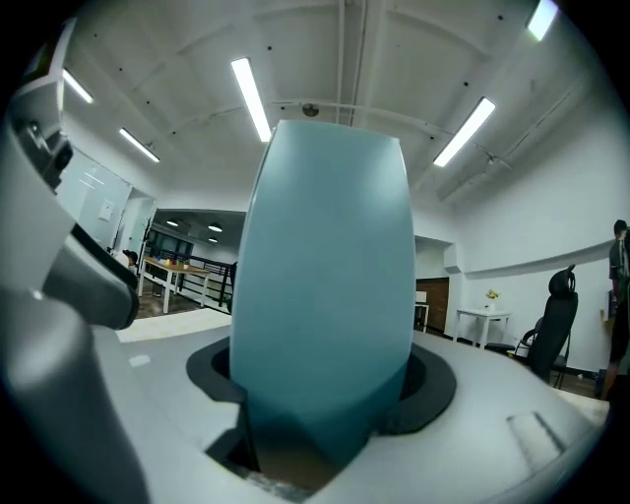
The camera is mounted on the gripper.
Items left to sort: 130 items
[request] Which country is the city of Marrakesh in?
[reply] Marrakesh is in Morocco.
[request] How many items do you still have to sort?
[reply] I still have 130 items to sort.
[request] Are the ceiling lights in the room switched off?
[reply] No, the ceiling lights are on.
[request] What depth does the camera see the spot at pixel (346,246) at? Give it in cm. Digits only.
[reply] 6.2
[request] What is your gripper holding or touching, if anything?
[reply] It's hard to tell whether my gripper is touching anything, but a smooth blue-green object fills the middle of my view.
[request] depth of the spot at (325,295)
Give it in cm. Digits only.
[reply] 5.6
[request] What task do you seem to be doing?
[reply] Possibly handling a large blue-green object
